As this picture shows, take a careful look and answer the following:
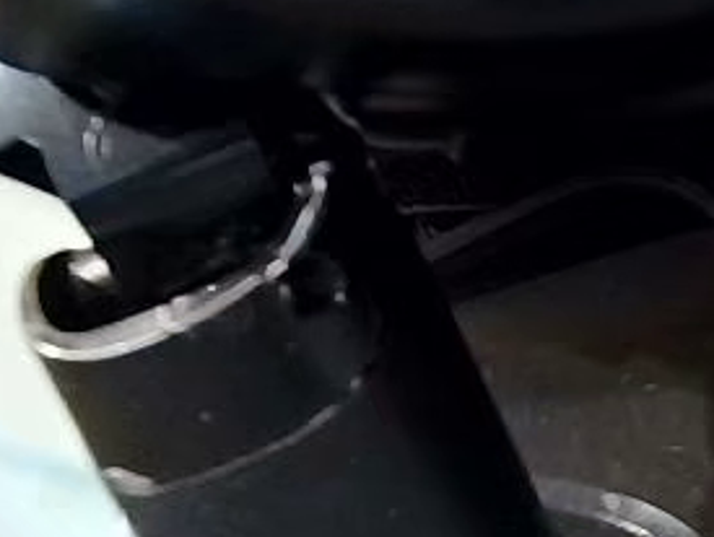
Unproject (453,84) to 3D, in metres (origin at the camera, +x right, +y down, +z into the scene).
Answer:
(0.007, -0.013, 0.060)

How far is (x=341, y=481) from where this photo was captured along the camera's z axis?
0.06 m

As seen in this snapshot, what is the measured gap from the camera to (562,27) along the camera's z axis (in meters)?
0.05

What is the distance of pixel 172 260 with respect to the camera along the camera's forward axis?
0.07 metres

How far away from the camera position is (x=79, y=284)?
69 millimetres

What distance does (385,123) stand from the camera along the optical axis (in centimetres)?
6.6

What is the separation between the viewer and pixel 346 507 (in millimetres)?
64

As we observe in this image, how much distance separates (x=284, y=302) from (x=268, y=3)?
0.02m

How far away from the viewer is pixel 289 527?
0.06m

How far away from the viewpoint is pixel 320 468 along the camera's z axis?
6.3 cm

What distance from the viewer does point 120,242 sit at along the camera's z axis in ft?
0.21

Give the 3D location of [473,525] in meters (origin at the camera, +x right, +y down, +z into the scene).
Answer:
(0.010, 0.022, 0.065)

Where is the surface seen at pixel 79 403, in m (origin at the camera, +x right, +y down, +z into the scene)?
(-0.021, 0.011, 0.065)
